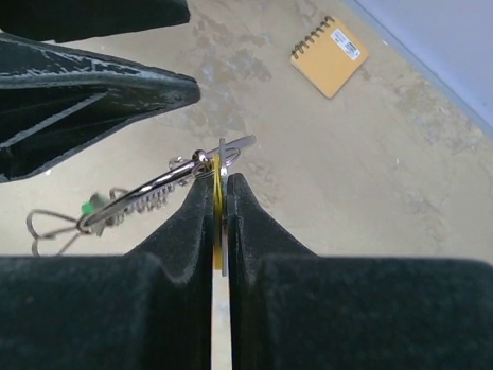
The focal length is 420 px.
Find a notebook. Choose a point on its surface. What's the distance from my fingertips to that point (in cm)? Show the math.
Where the fingertips would meet: at (221, 180), depth: about 15.0 cm
Notebook: at (329, 55), depth: about 59.7 cm
Ahead = object depth - fingertip depth = 59.7 - 15.0 = 44.7 cm
Right of the fingertips: about 15.2 cm
Down from the fingertips: about -13.1 cm
Straight-line distance = sqrt(ahead^2 + right^2 + down^2) = sqrt(44.7^2 + 15.2^2 + (-13.1)^2) = 49.0 cm
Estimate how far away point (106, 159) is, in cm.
50.2
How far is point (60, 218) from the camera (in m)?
0.474
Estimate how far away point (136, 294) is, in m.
0.033
